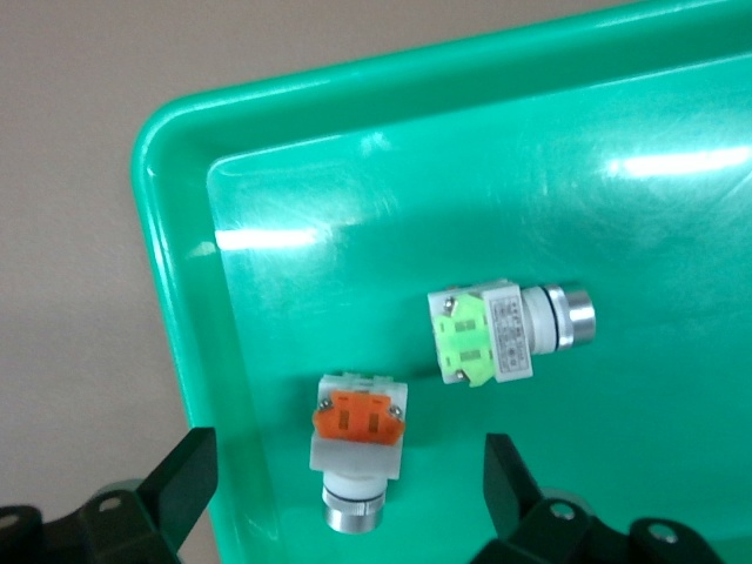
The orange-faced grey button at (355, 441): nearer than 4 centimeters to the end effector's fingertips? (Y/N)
Y

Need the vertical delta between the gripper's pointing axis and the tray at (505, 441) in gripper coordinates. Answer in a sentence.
It's 1.6 centimeters up.

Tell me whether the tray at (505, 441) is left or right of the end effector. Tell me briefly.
Looks like right.

